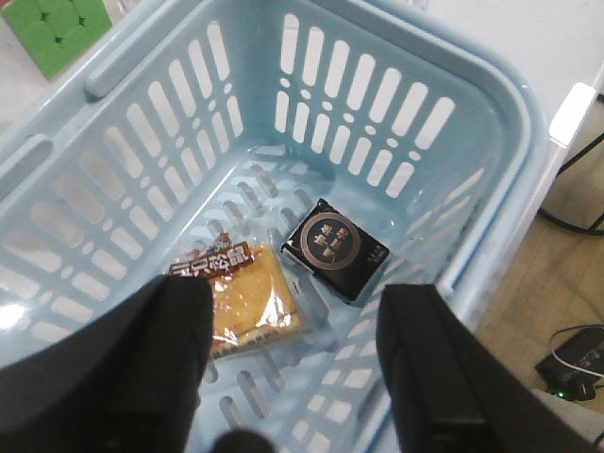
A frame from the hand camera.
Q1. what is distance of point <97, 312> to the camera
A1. about 35.5 cm

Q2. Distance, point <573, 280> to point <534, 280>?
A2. about 10.5 cm

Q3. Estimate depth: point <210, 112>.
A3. about 35.2 cm

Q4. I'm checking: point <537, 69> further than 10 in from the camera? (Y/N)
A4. Y

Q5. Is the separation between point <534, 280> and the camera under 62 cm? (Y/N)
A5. N

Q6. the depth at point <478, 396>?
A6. about 7.6 cm

